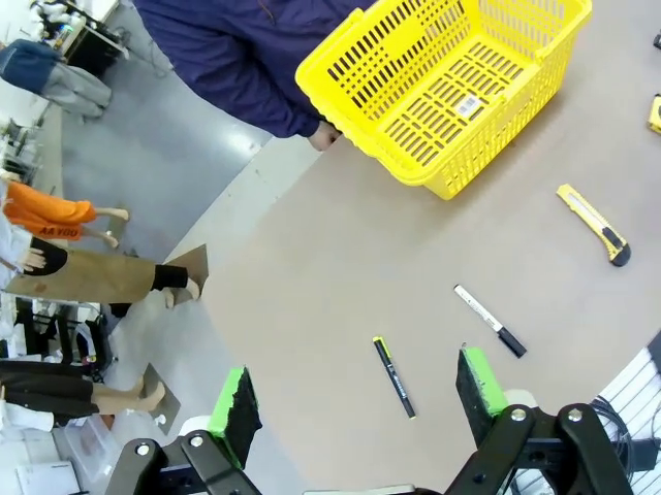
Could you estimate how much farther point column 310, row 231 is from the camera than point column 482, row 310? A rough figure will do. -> 167 mm.
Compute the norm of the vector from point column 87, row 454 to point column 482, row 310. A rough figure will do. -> 2952 mm.
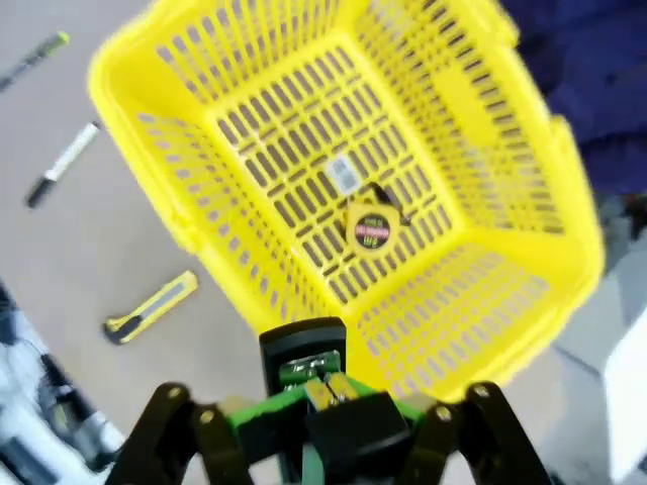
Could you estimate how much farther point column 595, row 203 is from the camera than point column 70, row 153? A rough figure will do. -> 729 mm.
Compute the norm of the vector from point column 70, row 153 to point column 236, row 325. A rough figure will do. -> 285 mm.
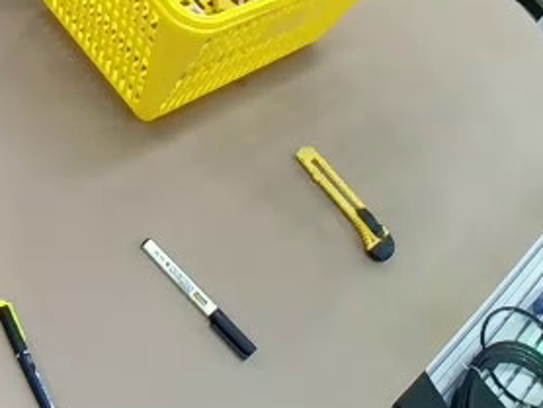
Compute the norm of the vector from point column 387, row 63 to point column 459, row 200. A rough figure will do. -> 201 mm.
